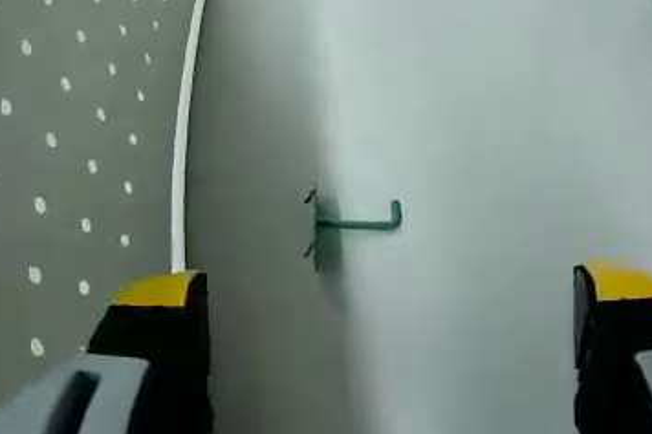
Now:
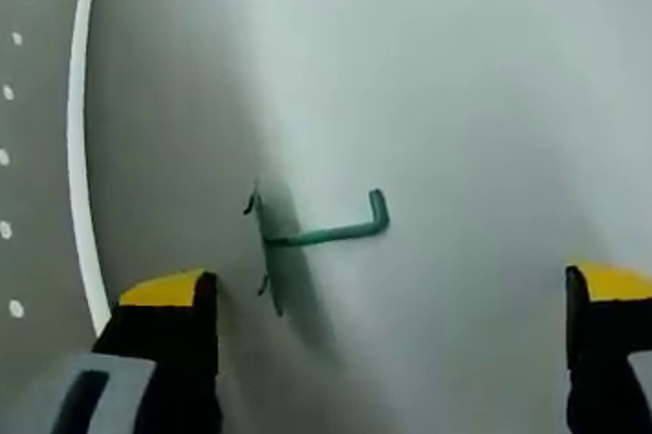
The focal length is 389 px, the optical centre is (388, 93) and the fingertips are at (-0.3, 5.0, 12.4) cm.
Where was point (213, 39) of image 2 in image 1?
[293, 74]
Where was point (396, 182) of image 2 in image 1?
[423, 194]
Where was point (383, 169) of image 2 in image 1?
[414, 181]
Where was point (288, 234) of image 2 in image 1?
[331, 219]
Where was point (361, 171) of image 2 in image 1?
[392, 184]
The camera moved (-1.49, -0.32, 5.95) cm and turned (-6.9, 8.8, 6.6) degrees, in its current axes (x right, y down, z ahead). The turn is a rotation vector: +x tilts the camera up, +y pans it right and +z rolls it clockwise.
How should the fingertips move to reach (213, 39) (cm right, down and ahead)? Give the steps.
Same point in image 1: (293, 74)
Lens distortion: too large to triangulate
Depth ≈ 15.6 cm
Right of the camera ≈ -7.6 cm
Down from the camera ≈ -2.4 cm
From the fingertips = (right, down, depth) − fingertips = (-7.6, -2.4, 15.6) − (-0.3, 5.0, 12.4) = (-7.3, -7.4, 3.2) cm
Between the fingers? no
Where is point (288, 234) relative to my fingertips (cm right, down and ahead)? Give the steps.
Same point in image 1: (331, 219)
Lens distortion: small
Without the rotation = (331, 219) rotated by (6.9, -8.8, -6.6) degrees = (283, 181)
Disparity in y = 181 − 234 = -53 px
Pixels from centre = 181 − 93 = 88 px
Depth = (focal length × move down − pixels from centre × move ahead) / disparity = (389 × (-0.32) − 88 × 5.95) / (-53) = (-124.48 − 523.6) / (-53) = -648.08 / (-53) = 12.2 cm
Right of the camera ≈ -3.3 cm
Down from the camera ≈ 4.8 cm
From the fingertips = (right, down, depth) − fingertips = (-3.3, 4.8, 12.2) − (-0.3, 5.0, 12.4) = (-3.0, -0.2, -0.2) cm
Between the fingers? maybe
